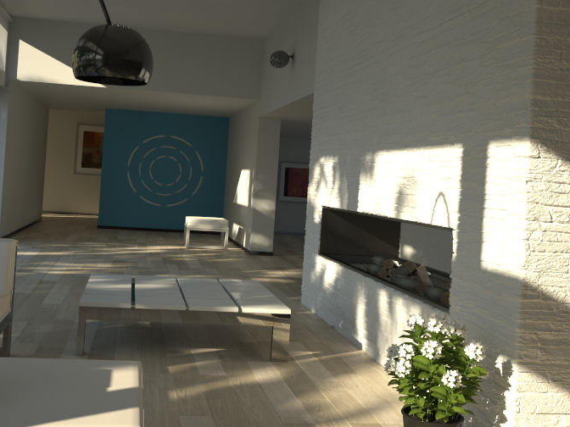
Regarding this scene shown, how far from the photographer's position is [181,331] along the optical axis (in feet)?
16.8

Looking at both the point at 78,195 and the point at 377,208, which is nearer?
the point at 377,208

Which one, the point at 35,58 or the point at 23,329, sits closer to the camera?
the point at 23,329

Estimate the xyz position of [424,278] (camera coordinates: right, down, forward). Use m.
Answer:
(0.88, 0.41, 4.85)

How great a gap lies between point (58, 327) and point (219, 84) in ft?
19.9

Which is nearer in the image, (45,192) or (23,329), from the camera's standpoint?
(23,329)

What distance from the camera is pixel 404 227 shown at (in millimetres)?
10172

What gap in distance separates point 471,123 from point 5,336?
2680 mm

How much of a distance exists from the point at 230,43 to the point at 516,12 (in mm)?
7650

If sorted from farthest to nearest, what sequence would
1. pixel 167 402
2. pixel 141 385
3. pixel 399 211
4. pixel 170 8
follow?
pixel 170 8, pixel 399 211, pixel 167 402, pixel 141 385

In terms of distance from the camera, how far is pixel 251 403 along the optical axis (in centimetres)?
361

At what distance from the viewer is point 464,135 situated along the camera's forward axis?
3.59m

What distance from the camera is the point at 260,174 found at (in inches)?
418

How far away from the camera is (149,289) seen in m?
4.87

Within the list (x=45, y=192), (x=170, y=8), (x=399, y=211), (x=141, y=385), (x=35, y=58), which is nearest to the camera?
(x=141, y=385)

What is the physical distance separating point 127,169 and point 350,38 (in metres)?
8.72

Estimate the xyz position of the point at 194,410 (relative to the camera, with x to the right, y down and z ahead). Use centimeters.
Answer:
(-41, 89, 343)

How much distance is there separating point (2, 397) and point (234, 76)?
8636mm

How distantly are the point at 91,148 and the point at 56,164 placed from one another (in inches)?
34.2

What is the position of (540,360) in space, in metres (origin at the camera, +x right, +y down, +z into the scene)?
(1.01, 0.58, 3.08)

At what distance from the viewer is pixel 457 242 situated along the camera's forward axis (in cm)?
362

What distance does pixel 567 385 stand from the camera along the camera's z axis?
311 centimetres

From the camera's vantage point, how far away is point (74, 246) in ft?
33.4
